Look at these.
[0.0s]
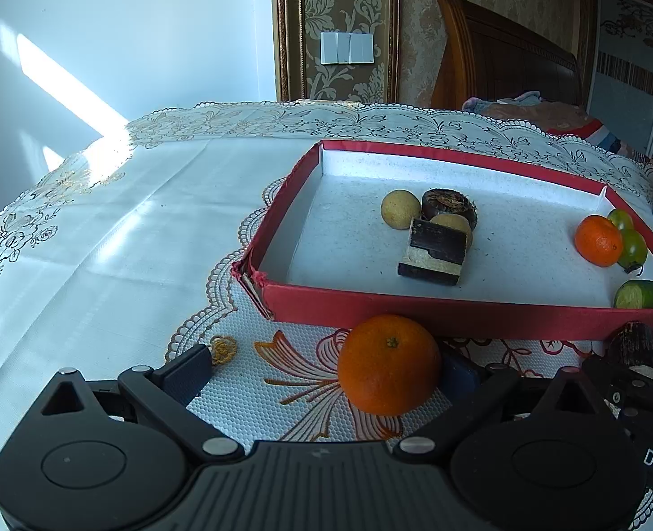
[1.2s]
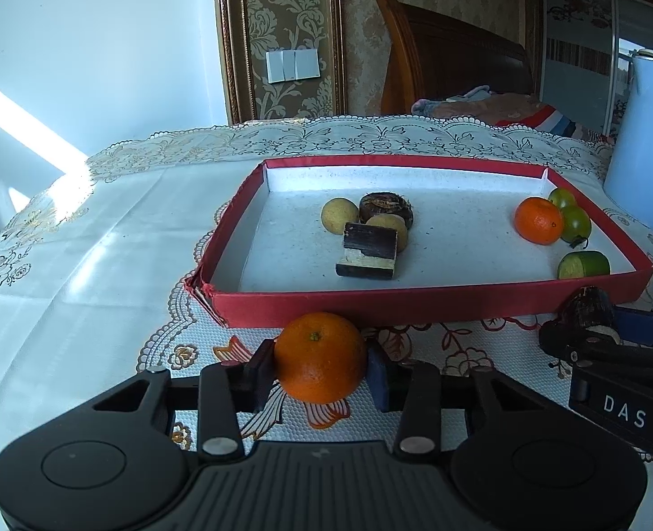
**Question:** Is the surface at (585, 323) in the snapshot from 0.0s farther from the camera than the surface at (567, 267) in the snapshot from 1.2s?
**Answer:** nope

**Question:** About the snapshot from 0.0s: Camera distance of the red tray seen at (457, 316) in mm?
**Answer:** 147

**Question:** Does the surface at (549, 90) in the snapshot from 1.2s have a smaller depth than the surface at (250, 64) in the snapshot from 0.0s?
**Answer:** nope

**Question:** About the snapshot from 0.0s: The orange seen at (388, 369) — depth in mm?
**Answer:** 120

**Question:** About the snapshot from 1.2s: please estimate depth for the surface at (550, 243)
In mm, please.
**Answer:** 237

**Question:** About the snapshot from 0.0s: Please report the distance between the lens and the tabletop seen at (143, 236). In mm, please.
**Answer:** 236

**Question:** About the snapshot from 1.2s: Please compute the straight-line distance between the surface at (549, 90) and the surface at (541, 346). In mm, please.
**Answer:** 3811

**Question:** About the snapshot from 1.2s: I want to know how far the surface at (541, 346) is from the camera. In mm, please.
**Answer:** 161

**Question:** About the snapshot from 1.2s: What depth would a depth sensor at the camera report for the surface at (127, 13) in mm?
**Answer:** 510

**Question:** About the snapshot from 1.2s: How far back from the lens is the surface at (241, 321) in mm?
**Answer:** 178

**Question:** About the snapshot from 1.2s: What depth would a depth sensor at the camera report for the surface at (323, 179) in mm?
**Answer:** 325

